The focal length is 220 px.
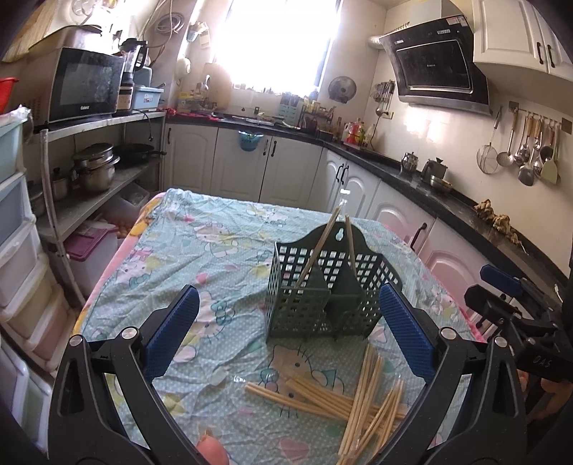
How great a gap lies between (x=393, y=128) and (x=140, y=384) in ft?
6.71

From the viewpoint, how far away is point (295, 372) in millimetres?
241

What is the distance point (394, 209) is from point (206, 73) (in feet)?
6.42

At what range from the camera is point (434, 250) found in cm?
61.6

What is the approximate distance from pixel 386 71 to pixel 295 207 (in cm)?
169.5

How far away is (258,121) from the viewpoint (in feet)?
5.36

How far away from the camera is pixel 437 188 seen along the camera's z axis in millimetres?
892

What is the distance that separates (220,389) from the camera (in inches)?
7.80

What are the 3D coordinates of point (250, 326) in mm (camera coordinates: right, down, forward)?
(-51, 142, 295)

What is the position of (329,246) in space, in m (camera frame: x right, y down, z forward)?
(0.060, 0.026, 0.303)

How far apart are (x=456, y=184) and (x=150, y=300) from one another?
1464 mm

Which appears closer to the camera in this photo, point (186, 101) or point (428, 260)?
point (428, 260)

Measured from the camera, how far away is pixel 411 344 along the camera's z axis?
0.07m

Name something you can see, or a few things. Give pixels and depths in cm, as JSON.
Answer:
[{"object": "table", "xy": [215, 229], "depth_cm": 48.9}, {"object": "green utensil basket", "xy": [322, 297], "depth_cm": 25.2}]

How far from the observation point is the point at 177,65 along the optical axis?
1.32 meters

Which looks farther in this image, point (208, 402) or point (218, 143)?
point (218, 143)

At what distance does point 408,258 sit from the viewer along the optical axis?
0.57 meters

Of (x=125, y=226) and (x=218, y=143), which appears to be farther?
(x=218, y=143)
